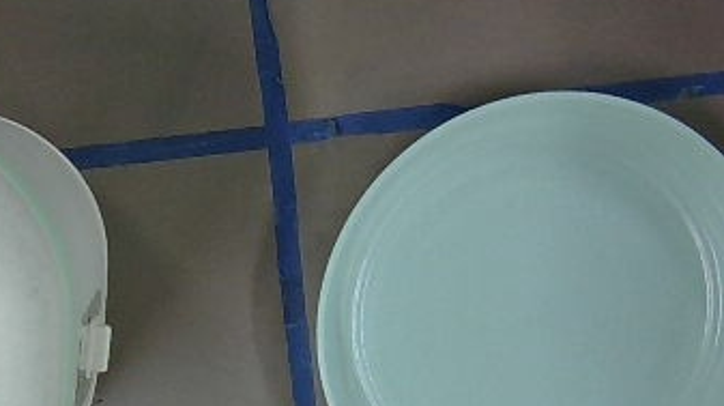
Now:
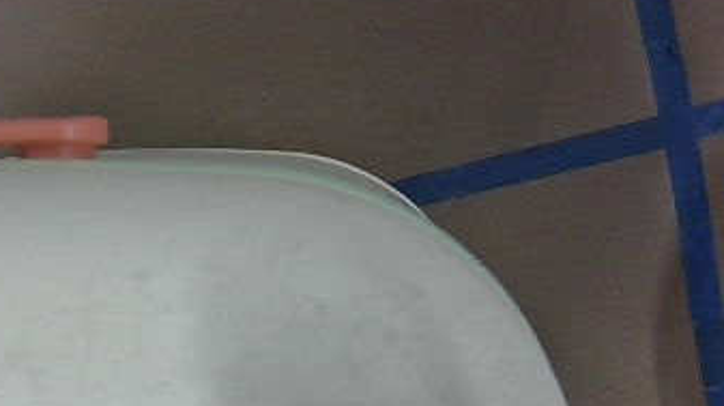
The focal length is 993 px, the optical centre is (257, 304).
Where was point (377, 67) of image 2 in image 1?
[68, 62]
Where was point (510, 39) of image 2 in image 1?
[165, 56]
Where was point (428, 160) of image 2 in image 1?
[100, 135]
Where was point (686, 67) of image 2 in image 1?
[285, 93]
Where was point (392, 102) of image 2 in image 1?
[77, 89]
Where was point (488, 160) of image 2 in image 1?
[143, 141]
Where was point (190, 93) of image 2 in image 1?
out of view
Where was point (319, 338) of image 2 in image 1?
out of view
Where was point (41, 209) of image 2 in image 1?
out of view
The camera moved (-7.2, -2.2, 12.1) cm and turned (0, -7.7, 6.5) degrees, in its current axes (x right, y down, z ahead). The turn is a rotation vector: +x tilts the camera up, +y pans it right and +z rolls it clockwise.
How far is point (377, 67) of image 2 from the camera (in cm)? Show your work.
Same point in image 1: (68, 62)
Lens distortion: small
Without the rotation = (68, 62) rotated by (0, 7.7, -6.5) degrees = (178, 81)
Parallax in x = 178 - 377 = -199 px
Pixels from centre = 178 - 257 = -79 px
Depth = (focal length × move right - pixels from centre × move ahead) / parallax = (993 × (-7.2) - (-79) × 12.1) / (-199) = (-7149.6 - (-955.9)) / (-199) = -6193.7 / (-199) = 31.1 cm
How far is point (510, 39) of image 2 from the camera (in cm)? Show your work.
Same point in image 1: (165, 56)
Lens distortion: small
Without the rotation = (165, 56) rotated by (0, 7.7, -6.5) degrees = (271, 62)
Parallax in x = 271 - 510 = -239 px
Pixels from centre = 271 - 257 = 14 px
Depth = (focal length × move right - pixels from centre × move ahead) / parallax = (993 × (-7.2) - 14 × 12.1) / (-239) = (-7149.6 - 169.4) / (-239) = -7319 / (-239) = 30.6 cm
